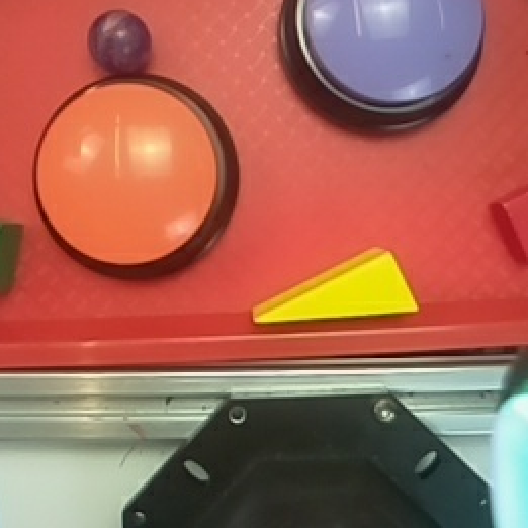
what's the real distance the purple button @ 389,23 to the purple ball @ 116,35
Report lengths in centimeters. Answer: The Euclidean distance from the purple button @ 389,23 to the purple ball @ 116,35 measures 10.8 centimeters.
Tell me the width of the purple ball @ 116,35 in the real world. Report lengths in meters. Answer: To grasp the purple ball @ 116,35, the gripper must open about 0.024 meters.
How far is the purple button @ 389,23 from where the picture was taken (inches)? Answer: The depth of the purple button @ 389,23 is 10.2 inches.
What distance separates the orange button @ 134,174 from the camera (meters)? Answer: The orange button @ 134,174 sits 0.257 meters from the camera.
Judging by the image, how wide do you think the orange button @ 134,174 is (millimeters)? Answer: A grasp on the orange button @ 134,174 requires a jaw opening of about 78 millimeters.
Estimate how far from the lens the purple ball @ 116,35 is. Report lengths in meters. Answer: The purple ball @ 116,35 sits 0.267 meters from the camera.
